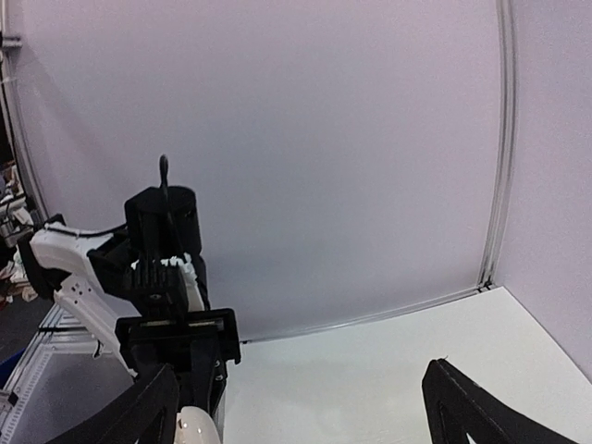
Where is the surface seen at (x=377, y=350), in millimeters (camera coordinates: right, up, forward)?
(166, -265, 600)

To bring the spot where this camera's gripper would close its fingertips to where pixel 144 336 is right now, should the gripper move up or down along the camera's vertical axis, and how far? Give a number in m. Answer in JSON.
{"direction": "down", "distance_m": 0.035}

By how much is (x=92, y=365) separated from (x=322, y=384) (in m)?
0.544

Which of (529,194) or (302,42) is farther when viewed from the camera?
(529,194)

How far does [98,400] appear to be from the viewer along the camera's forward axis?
1.661ft

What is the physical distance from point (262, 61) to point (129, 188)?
34.3 cm

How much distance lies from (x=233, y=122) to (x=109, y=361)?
2.017 ft

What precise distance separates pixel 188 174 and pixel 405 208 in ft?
1.460

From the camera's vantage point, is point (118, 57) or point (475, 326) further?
point (475, 326)

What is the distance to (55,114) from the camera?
46.4 centimetres

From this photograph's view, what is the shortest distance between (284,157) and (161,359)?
16.83 inches

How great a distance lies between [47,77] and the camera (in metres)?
0.431

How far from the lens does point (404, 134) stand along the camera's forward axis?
22.76 inches

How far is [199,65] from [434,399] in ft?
1.814

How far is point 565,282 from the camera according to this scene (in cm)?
47.4

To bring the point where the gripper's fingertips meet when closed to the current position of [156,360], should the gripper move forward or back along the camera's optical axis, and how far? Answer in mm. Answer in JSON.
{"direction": "forward", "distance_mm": 106}

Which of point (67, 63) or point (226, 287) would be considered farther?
point (226, 287)

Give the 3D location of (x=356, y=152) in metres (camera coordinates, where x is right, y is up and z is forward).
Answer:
(0.112, 0.130, 0.582)

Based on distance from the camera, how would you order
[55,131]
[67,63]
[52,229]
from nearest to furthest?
[52,229] < [67,63] < [55,131]

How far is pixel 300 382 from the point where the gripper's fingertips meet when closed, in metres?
0.524

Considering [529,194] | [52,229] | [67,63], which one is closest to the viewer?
[52,229]

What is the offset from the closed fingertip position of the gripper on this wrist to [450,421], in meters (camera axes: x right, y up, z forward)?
(0.046, -0.009, -0.017)

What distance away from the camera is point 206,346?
21.3 cm

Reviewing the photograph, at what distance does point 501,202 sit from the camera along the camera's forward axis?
2.136ft

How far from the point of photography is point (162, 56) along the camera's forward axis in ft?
1.513

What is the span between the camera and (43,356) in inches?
23.95

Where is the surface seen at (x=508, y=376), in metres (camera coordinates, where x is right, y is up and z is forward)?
(0.405, -0.298, 0.462)
